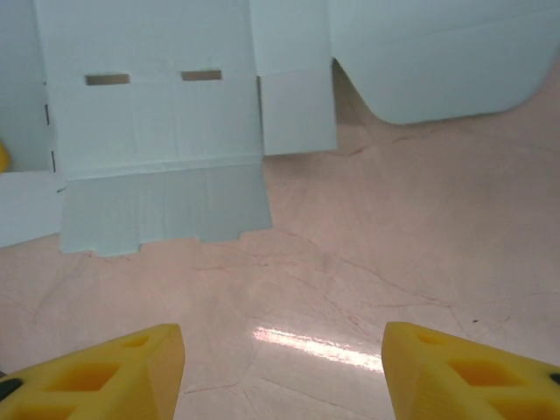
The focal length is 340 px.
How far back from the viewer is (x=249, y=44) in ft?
0.58

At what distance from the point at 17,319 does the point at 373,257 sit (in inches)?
14.98

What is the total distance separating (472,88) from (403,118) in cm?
3.2

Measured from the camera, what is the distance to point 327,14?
185 mm

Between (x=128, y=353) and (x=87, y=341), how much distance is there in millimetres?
280

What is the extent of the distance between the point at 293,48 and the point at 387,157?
0.07 meters

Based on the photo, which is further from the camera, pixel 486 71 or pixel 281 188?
pixel 281 188

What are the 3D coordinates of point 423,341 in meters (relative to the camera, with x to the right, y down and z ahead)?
(0.033, 0.029, 0.077)

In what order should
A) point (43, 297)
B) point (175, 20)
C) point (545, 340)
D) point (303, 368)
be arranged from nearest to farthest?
point (545, 340), point (175, 20), point (303, 368), point (43, 297)

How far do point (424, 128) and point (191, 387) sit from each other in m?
0.23

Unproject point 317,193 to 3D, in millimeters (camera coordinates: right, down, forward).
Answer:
(23, -10, 195)

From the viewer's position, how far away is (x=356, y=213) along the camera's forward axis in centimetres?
18.4

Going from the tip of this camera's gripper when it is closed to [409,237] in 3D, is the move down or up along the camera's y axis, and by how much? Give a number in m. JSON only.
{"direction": "up", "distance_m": 0.022}

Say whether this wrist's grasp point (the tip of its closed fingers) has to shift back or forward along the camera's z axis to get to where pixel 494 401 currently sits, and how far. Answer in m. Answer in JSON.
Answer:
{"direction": "back", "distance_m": 0.036}

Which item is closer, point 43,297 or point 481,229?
point 481,229

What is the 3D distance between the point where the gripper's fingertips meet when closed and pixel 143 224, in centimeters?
9.5

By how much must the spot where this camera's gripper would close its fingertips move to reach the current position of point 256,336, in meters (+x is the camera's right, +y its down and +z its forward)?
(-0.014, 0.044, 0.124)

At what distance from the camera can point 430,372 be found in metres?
0.07

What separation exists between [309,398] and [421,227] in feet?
0.39

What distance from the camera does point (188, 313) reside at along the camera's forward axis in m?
0.24

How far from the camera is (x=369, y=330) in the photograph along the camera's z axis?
0.18 meters

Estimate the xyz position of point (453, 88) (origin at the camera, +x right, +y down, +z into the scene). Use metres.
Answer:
(0.084, -0.058, 0.160)

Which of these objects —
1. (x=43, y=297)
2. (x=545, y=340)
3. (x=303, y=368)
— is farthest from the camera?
(x=43, y=297)

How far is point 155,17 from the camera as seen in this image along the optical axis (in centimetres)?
16.7

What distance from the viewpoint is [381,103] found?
0.579 feet

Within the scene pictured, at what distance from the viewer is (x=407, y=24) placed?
0.17 meters

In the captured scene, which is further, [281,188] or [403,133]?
[281,188]
